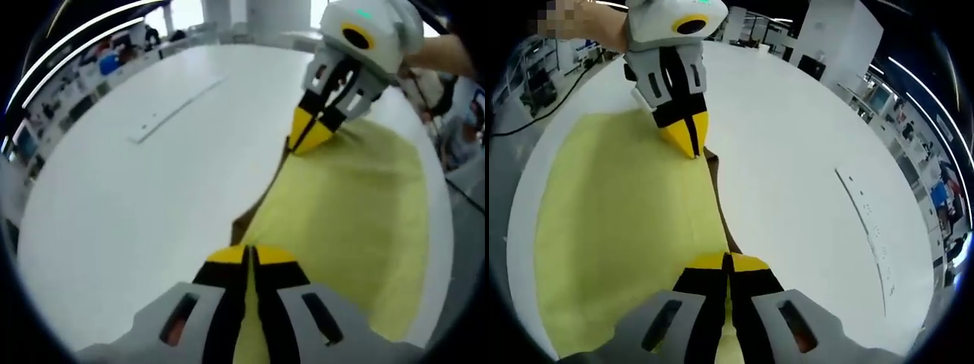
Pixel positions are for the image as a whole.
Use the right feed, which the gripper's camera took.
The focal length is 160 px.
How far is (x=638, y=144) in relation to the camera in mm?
166

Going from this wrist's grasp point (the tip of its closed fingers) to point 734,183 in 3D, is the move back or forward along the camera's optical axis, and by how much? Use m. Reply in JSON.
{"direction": "forward", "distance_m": 0.043}

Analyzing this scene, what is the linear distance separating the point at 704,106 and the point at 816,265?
202 mm

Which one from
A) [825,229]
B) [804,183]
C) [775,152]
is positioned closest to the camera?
[825,229]

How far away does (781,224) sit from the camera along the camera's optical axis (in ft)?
0.498

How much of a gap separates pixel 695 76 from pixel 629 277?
0.638 feet

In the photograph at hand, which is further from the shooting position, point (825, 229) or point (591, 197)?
point (825, 229)

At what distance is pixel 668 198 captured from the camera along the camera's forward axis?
13.8cm

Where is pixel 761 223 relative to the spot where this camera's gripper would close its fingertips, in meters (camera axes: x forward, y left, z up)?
(0.021, -0.020, 0.015)

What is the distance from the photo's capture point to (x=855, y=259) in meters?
0.137

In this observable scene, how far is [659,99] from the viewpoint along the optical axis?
0.123 meters

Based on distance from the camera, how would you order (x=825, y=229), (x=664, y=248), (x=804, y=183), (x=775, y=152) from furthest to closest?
1. (x=775, y=152)
2. (x=804, y=183)
3. (x=825, y=229)
4. (x=664, y=248)

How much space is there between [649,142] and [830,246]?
245mm

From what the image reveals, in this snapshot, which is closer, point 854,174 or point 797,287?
point 797,287

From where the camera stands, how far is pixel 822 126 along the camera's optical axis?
314 mm

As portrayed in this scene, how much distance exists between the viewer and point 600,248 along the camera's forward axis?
3.81 inches

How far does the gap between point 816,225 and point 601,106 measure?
40.1 centimetres

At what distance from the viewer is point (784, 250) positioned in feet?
0.446

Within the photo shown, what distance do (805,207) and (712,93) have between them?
0.896 feet

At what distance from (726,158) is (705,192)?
0.057 metres

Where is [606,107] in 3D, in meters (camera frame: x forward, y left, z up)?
(0.214, 0.231, 0.141)

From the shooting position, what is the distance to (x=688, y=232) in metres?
0.125

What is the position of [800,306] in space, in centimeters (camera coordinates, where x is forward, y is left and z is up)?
(4.6, -2.9, -5.0)

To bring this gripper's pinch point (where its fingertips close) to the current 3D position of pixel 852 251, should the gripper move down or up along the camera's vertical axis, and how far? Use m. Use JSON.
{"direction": "down", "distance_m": 0.032}

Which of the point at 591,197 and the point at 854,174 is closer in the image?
the point at 591,197

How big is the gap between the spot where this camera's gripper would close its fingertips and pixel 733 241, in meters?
0.009

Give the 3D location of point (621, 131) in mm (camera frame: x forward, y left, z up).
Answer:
(174, 143, 68)
